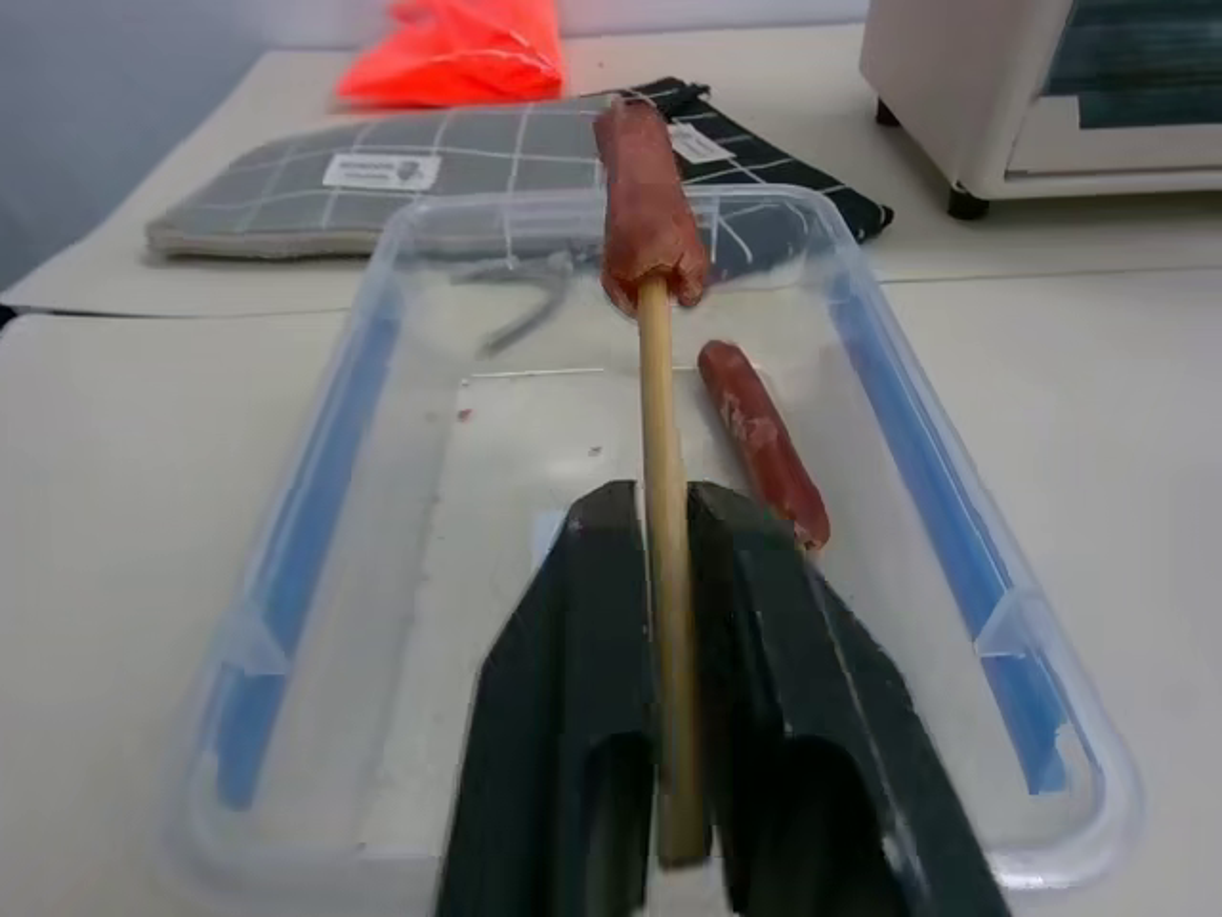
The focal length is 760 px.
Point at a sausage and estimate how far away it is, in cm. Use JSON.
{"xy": [783, 486], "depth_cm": 20.2}
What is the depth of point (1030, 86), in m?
0.28
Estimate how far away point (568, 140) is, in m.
0.37
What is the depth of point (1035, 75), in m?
0.28
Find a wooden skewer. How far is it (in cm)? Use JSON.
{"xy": [680, 788], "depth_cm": 7.0}
